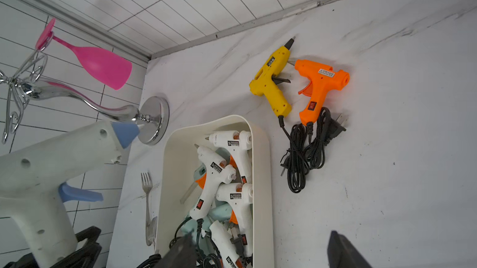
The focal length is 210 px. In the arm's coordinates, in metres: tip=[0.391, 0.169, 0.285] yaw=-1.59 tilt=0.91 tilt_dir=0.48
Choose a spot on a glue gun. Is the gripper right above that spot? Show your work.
Glue gun: at (24, 189)
Where the gripper would land: (356, 213)
Error right in the picture ≈ -0.298 m
Error up in the picture ≈ 0.026 m
Picture right, in the arm's axes = (cos(yaw), sin(yaw)) = (cos(-1.59), sin(-1.59)) = (-0.019, -1.000)
Picture up, in the arm's axes = (-sin(yaw), cos(yaw)) = (1.000, -0.019)
Move = error right * picture right + error up * picture up = -0.298 * (-0.019, -1.000) + 0.026 * (1.000, -0.019) = (0.032, 0.298) m
Goal = tip + move = (0.391, 0.169) + (0.032, 0.298) = (0.423, 0.467) m
Distance to move = sqrt(0.032^2 + 0.298^2) = 0.300 m
Lined up (within 0.02 m)? 0.300 >= 0.02, so no
